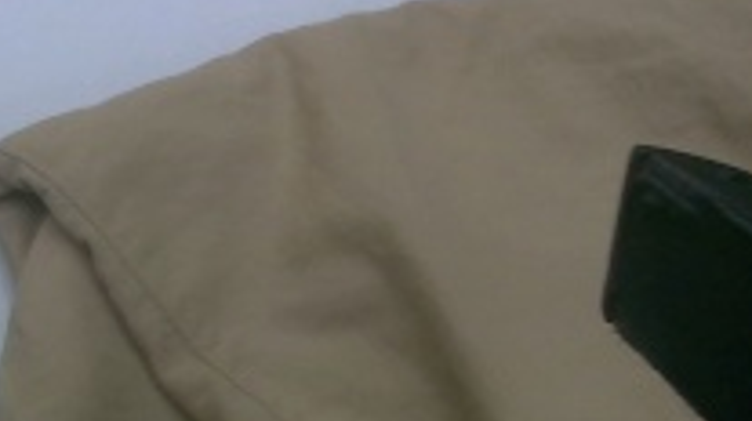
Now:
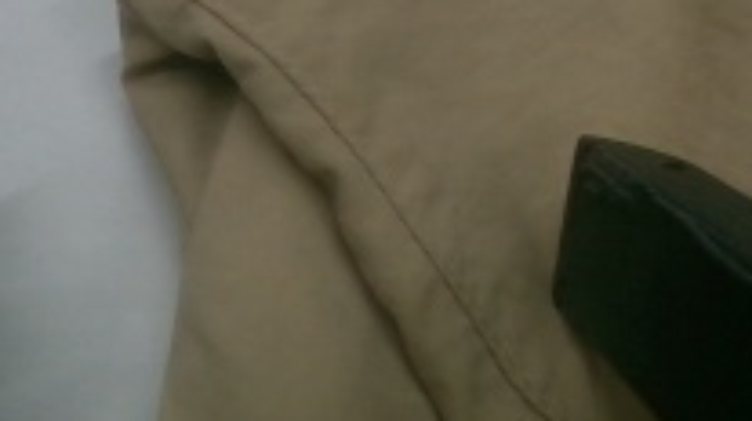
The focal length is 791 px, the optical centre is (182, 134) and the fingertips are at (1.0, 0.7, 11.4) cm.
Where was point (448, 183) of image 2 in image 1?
[178, 266]
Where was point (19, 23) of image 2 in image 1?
out of view
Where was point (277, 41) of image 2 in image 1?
[61, 177]
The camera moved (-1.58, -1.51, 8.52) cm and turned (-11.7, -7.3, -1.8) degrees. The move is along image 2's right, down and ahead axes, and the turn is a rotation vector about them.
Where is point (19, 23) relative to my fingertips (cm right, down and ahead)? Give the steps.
In image 1: out of view, so can't triangulate
Estimated depth ≈ 12.4 cm
Right of the camera = (x − centre x) × depth / focal length = (19 − 182) × 12.4 / 791 = -2.6 cm
Down from the camera = (y − centre y) × depth / focal length = (23 − 134) × 12.4 / 791 = -1.7 cm
From the fingertips = (right, down, depth) − fingertips = (-2.6, -1.7, 12.4) − (1.0, 0.7, 11.4) = (-3.6, -2.4, 1.0) cm
Between the fingers? no
